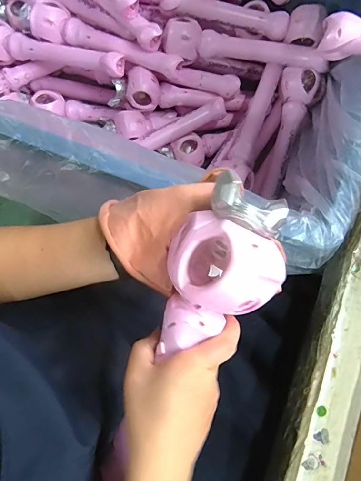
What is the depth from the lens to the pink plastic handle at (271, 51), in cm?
67.7
